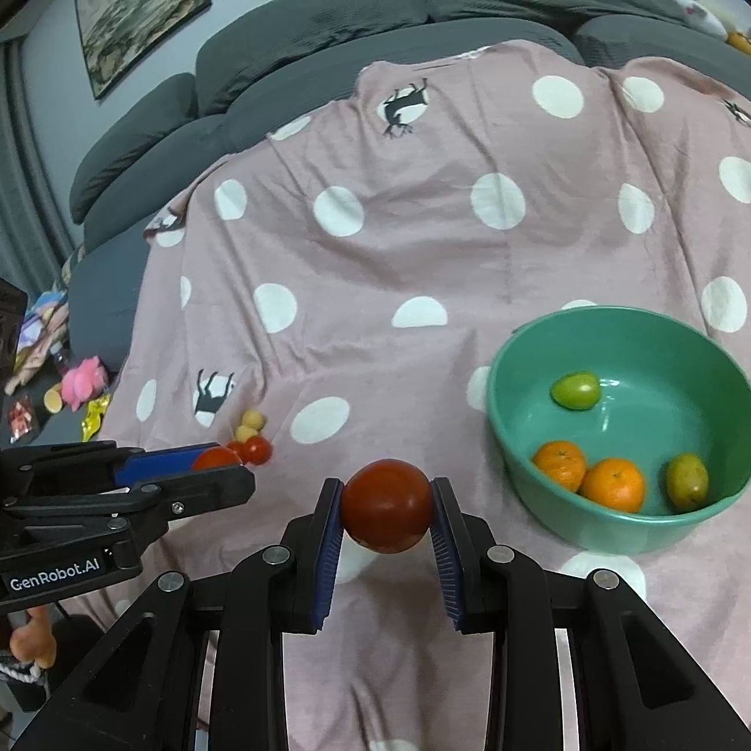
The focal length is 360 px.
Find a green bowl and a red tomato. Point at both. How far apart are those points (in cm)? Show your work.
Green bowl: pixel (675, 394), depth ≈ 23.8 cm
Red tomato: pixel (386, 504), depth ≈ 10.3 cm
Gap in the image plane ≈ 25.7 cm
Depth gap = 23.8 - 10.3 = 13.5 cm
Straight-line distance = √(gap in the image plane² + depth gap²) = √(25.7² + 13.5²) = 29.0 cm
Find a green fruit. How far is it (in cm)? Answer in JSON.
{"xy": [579, 389], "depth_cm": 27.2}
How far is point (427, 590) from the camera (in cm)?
18.0
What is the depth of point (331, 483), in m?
0.115
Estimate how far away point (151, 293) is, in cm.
51.7
